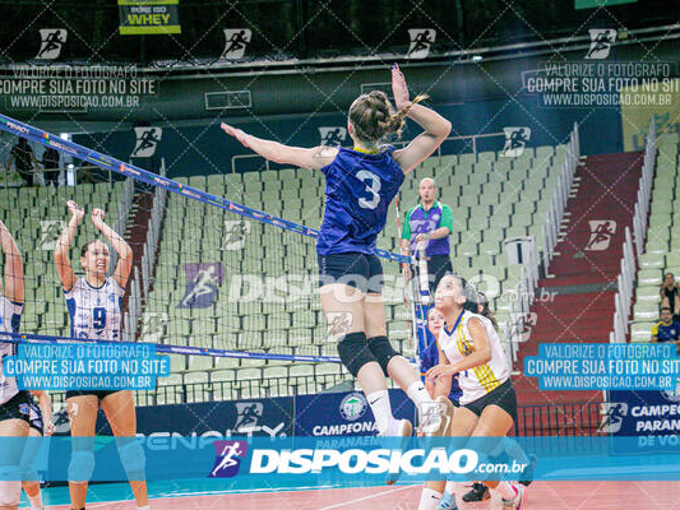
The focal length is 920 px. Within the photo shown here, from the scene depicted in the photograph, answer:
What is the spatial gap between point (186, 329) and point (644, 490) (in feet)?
25.8

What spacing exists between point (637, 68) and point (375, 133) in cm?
1551

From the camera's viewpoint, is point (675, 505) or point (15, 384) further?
point (675, 505)

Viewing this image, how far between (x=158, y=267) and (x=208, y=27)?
631 cm

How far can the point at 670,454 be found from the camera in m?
10.6

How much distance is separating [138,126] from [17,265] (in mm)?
14756

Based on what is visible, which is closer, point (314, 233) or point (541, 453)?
point (314, 233)

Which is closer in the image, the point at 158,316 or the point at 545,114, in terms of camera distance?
the point at 158,316

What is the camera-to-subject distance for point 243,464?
1154 cm

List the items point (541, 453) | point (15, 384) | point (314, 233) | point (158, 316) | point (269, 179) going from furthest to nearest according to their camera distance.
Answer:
point (269, 179)
point (158, 316)
point (541, 453)
point (314, 233)
point (15, 384)

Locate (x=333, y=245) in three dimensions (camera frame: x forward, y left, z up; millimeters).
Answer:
(4567, 32, 47)

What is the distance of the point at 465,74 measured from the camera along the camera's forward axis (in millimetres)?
19293

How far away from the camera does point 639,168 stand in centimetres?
1746

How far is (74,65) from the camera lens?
18588mm

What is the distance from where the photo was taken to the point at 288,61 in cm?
1938

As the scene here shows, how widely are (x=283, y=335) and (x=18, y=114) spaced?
27.7ft

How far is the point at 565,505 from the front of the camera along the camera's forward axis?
282 inches

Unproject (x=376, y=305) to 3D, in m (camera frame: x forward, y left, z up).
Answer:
(4.62, -0.19, -0.25)

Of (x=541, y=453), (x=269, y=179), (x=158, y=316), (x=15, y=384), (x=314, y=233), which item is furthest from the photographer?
(x=269, y=179)

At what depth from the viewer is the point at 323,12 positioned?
64.3 ft

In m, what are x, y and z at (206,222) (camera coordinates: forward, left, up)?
(17.14, 2.49, 0.61)

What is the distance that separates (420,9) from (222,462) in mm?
11761

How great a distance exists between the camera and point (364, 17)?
1959cm
